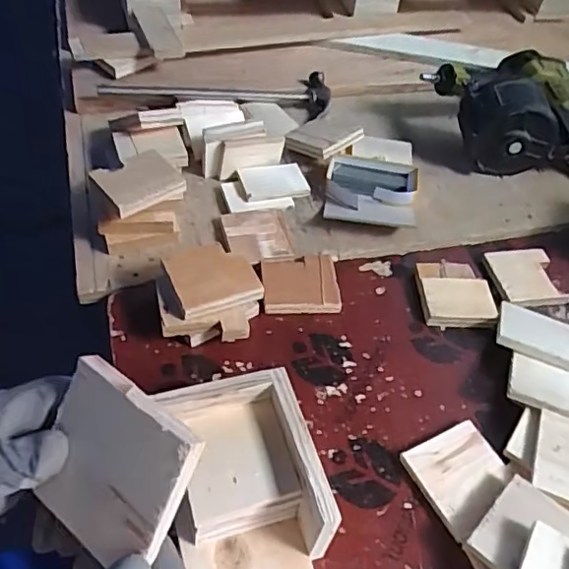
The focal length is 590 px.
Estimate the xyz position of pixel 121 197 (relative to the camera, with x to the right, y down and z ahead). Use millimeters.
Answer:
(-182, -98, 660)

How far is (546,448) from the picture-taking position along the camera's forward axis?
1.881 ft

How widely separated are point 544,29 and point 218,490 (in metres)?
1.101

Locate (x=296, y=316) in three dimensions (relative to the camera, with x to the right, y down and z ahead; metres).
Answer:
(0.014, 0.037, 0.680)

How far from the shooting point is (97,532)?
1.028 ft

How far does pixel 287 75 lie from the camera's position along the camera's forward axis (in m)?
0.969

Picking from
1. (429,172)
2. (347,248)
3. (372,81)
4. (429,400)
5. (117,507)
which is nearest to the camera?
(117,507)

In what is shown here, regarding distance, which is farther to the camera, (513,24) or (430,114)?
(513,24)

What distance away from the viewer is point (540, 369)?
628mm

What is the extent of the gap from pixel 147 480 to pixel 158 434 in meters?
0.026

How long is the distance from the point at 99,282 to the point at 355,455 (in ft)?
1.123

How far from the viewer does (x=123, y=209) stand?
661 mm

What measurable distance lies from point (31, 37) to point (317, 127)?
64.0 cm

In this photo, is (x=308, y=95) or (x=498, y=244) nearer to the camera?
(x=498, y=244)

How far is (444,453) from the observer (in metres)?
0.579

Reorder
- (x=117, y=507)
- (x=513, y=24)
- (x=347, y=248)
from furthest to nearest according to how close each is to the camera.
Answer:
(x=513, y=24)
(x=347, y=248)
(x=117, y=507)

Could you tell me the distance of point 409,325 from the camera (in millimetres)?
689

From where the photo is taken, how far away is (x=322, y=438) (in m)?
0.588

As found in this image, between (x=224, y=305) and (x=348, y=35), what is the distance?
2.015 feet

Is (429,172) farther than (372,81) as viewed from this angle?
No

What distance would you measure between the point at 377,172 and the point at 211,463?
48.6 centimetres

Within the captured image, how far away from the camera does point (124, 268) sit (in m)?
0.696

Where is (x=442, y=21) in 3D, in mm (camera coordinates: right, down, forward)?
(280, -466, 1034)
